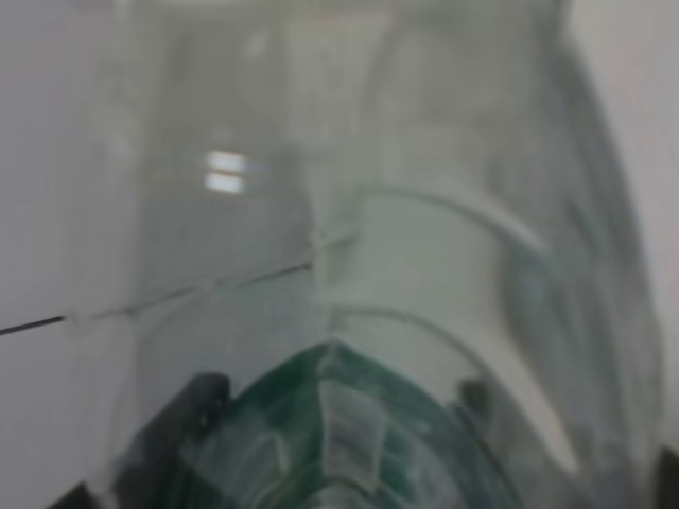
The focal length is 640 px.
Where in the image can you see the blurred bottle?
[424, 276]

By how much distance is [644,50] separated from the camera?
8.04 inches
